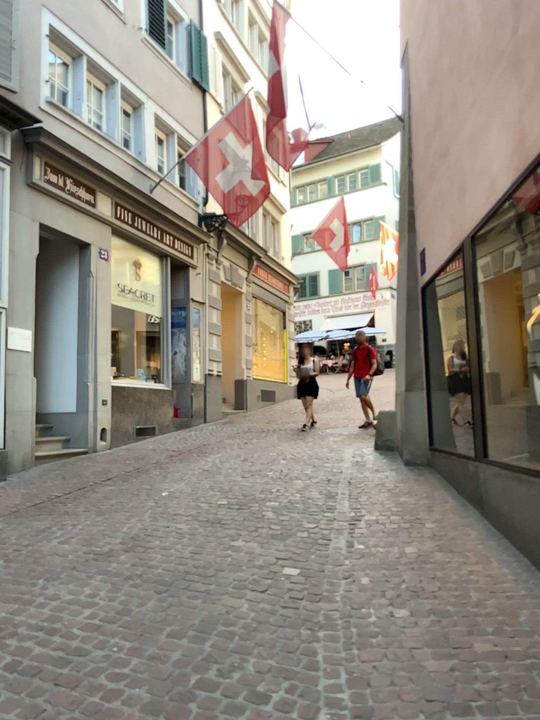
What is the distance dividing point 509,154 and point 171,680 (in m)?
3.63

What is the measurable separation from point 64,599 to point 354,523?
2.23 m

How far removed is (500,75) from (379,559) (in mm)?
3233

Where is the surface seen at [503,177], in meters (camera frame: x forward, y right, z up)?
(3.98, 1.57, 1.17)

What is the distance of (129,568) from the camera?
141 inches

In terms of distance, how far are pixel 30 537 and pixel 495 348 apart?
12.2 feet

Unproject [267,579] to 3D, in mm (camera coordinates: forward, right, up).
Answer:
(3457, -10, -1319)

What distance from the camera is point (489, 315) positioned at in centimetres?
471

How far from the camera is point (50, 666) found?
8.07ft

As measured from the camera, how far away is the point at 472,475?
4.84m

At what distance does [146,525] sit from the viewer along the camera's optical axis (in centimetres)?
443

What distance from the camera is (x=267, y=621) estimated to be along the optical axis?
293 centimetres

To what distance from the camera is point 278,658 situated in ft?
8.52

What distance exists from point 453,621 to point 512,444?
71.8 inches

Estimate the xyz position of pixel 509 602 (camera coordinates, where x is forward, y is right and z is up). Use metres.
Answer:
(3.10, 1.25, -1.30)

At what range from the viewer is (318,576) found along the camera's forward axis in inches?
138

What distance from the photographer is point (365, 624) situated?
2.90 m
